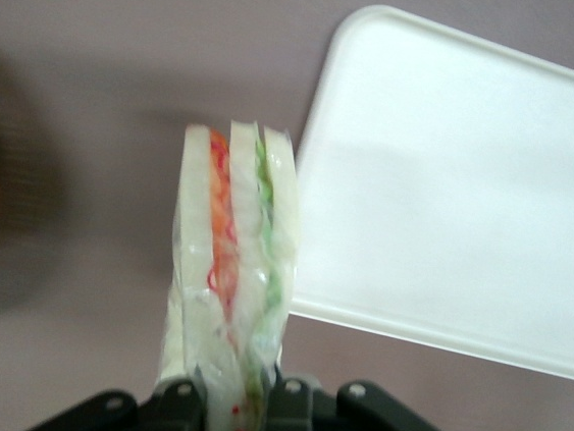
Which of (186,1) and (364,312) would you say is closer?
(186,1)

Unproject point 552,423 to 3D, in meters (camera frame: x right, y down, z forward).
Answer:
(0.294, 0.231, 0.435)

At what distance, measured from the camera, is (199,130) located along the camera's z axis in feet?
0.617

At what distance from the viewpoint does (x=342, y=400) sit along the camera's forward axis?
0.357ft

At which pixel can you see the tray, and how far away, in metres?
[454, 195], 0.337 metres

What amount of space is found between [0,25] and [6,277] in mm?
215

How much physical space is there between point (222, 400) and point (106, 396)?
3.4 cm

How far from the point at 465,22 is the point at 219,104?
0.640 feet

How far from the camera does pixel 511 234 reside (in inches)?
13.83

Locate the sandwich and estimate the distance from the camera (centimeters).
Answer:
(231, 267), 14.8 centimeters

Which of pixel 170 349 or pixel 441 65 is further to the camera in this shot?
pixel 441 65

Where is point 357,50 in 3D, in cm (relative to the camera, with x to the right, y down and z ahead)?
(5.3, -12.4, 29.4)

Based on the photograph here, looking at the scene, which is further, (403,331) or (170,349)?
(403,331)

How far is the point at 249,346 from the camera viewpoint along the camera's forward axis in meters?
0.132

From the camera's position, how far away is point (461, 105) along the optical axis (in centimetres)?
30.9

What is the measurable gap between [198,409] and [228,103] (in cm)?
24.4

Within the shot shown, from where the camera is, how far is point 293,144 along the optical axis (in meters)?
0.321

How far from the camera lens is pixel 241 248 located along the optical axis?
6.04 inches

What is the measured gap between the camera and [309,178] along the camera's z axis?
0.329 m
